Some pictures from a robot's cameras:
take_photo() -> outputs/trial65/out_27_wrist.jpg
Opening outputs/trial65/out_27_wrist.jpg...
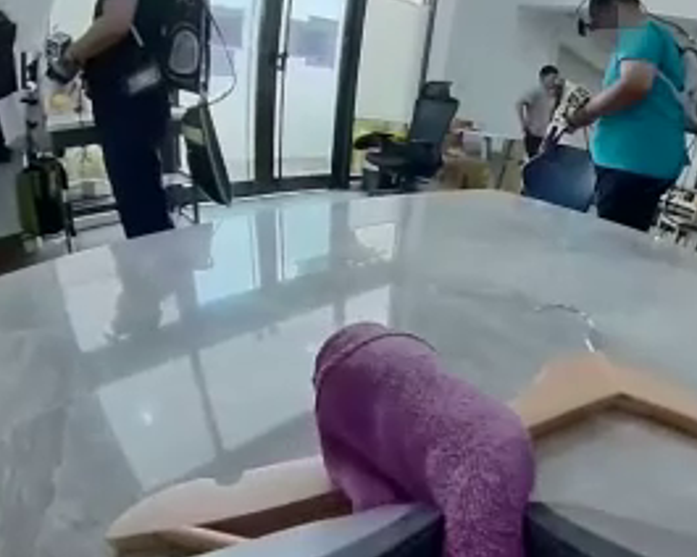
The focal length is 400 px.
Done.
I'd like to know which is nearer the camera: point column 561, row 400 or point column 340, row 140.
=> Point column 561, row 400, I think.
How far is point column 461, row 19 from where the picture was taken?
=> The depth is 3.78 m.
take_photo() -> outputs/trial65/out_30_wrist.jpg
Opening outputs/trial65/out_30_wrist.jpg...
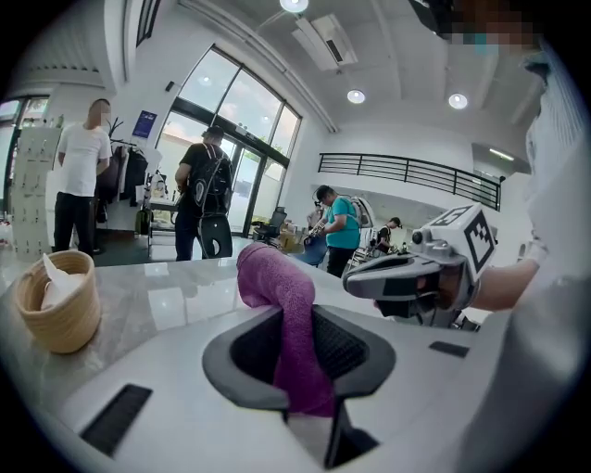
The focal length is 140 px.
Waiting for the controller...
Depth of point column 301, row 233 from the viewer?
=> The depth is 5.11 m.
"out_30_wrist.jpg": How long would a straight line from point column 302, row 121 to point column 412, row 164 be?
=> Around 4.04 m.
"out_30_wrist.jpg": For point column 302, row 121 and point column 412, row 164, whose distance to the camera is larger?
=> Point column 302, row 121 is more distant.
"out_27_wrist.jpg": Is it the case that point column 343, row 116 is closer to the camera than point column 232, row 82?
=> no
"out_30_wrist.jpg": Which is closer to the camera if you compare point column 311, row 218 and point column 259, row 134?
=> Point column 259, row 134.
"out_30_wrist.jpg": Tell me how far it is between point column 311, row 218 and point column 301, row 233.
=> I get 0.76 m.
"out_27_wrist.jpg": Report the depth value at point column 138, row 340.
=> Maybe 0.26 m.
